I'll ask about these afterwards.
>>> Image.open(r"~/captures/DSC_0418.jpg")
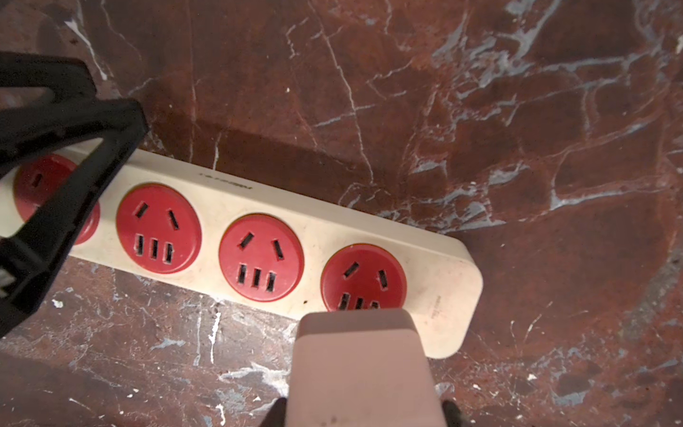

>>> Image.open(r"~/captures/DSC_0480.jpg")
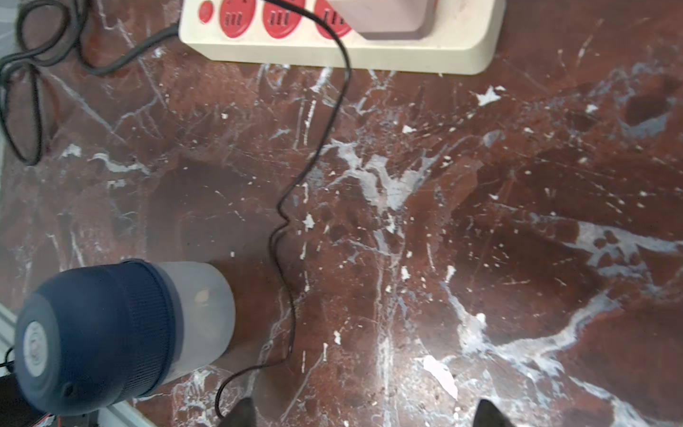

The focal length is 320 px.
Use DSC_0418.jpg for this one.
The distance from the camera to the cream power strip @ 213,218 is 138 mm.
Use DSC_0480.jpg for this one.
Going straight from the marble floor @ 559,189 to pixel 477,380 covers 110 mm.
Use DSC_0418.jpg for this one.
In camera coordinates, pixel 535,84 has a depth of 137 mm.
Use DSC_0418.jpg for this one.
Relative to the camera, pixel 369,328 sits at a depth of 103 mm.
